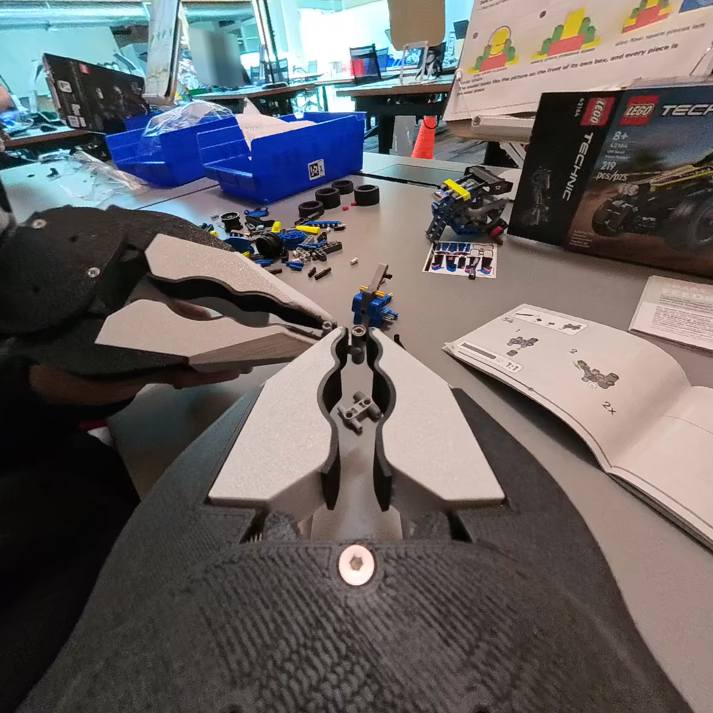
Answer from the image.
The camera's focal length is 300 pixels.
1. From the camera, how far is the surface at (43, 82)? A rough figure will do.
Roughly 333 centimeters.
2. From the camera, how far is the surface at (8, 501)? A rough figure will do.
Roughly 15 centimeters.
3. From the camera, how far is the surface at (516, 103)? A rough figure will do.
Roughly 39 centimeters.
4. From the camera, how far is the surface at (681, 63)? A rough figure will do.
Roughly 29 centimeters.
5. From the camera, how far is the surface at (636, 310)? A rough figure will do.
Roughly 26 centimeters.
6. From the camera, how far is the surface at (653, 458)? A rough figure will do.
Roughly 17 centimeters.
